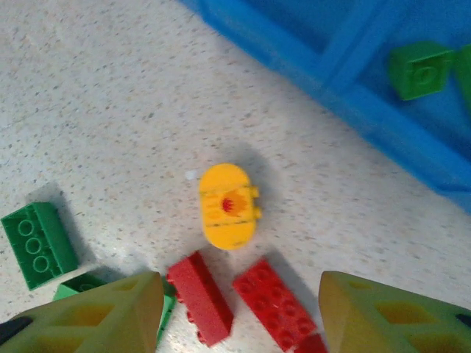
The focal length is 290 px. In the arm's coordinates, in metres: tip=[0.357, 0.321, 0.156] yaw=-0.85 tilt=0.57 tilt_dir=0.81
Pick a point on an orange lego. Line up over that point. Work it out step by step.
Orange lego: at (229, 212)
Where the gripper would land: (249, 245)
Gap right in the picture ≈ -0.014 m
Gap up in the picture ≈ 0.023 m
Picture right, in the arm's axes = (cos(yaw), sin(yaw)) = (cos(-0.85), sin(-0.85)) = (0.660, -0.751)
Picture up, in the arm's axes = (-sin(yaw), cos(yaw)) = (0.751, 0.660)
Move = gap right · picture right + gap up · picture up = -0.014 · (0.660, -0.751) + 0.023 · (0.751, 0.660) = (0.008, 0.026) m
New position = tip + move = (0.357, 0.321) + (0.008, 0.026) = (0.365, 0.347) m
Distance to move = √(0.008² + 0.026²) = 0.027 m
Lined up to begin with (within 0.02 m)? 0.027 ≥ 0.02, so no
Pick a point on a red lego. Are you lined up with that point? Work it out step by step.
Red lego: at (210, 312)
Where the gripper would land: (249, 245)
Gap right in the picture ≈ -0.029 m
Gap up in the picture ≈ -0.049 m
Picture right, in the arm's axes = (cos(yaw), sin(yaw)) = (cos(-0.85), sin(-0.85)) = (0.660, -0.751)
Picture up, in the arm's axes = (-sin(yaw), cos(yaw)) = (0.751, 0.660)
Move = gap right · picture right + gap up · picture up = -0.029 · (0.660, -0.751) + (-0.049) · (0.751, 0.660) = (-0.056, -0.011) m
New position = tip + move = (0.357, 0.321) + (-0.056, -0.011) = (0.301, 0.310) m
Distance to move = √((-0.056)² + (-0.011)²) = 0.057 m
Lined up (within 0.02 m)? 0.057 ≥ 0.02, so no
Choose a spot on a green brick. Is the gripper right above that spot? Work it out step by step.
Green brick: at (34, 231)
Where the gripper would land: (249, 245)
Gap right in the picture ≈ -0.174 m
Gap up in the picture ≈ 0.009 m
Picture right, in the arm's axes = (cos(yaw), sin(yaw)) = (cos(-0.85), sin(-0.85)) = (0.660, -0.751)
Picture up, in the arm's axes = (-sin(yaw), cos(yaw)) = (0.751, 0.660)
Move = gap right · picture right + gap up · picture up = -0.174 · (0.660, -0.751) + 0.009 · (0.751, 0.660) = (-0.108, 0.137) m
New position = tip + move = (0.357, 0.321) + (-0.108, 0.137) = (0.249, 0.458) m
Distance to move = √((-0.108)² + 0.137²) = 0.174 m
Lined up (within 0.02 m)? 0.174 ≥ 0.02, so no
